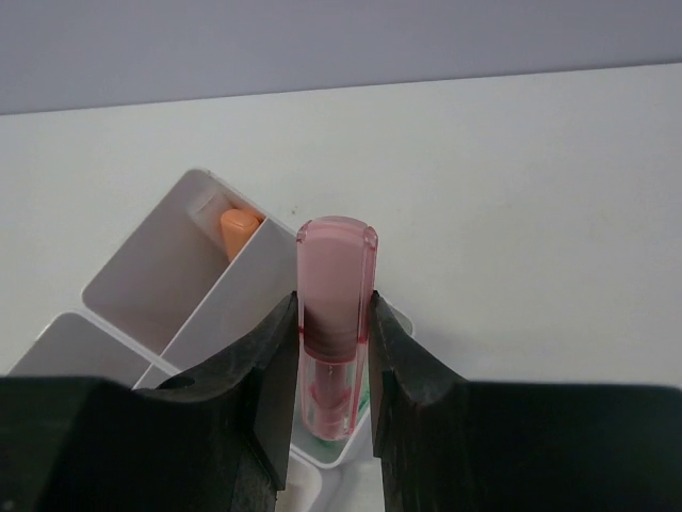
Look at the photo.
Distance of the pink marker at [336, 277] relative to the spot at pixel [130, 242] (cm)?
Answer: ~14.4 centimeters
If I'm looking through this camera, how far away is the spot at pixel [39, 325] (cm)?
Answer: ~35.9 centimeters
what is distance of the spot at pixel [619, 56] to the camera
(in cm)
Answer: ~38.6 centimeters
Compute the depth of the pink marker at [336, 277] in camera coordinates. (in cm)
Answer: ~13.2 centimeters
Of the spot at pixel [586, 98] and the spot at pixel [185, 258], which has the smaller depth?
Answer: The spot at pixel [185, 258]
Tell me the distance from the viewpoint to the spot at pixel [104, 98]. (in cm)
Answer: ~45.9 centimeters
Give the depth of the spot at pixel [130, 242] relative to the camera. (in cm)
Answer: ~22.1 centimeters
